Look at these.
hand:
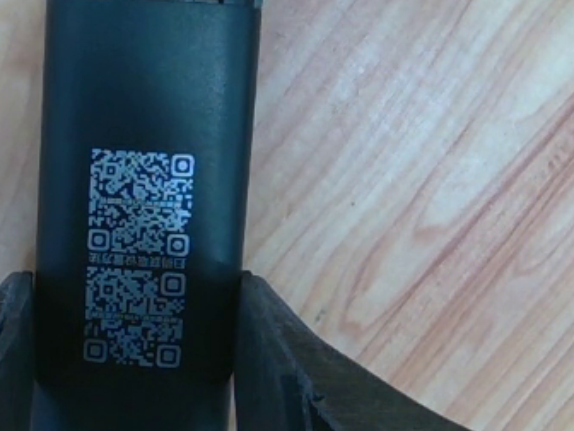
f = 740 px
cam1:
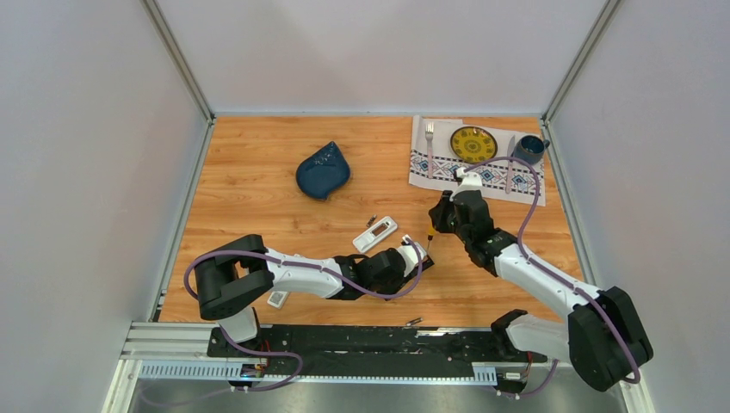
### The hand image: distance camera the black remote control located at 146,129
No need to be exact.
about 13 cm

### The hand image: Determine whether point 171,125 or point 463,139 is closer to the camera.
point 171,125

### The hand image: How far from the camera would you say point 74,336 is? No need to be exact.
about 13 cm

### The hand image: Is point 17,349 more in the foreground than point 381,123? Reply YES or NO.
YES

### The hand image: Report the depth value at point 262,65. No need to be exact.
about 15 cm

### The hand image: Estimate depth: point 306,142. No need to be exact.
about 15 cm

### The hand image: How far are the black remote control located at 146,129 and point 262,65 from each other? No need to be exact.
about 3 cm

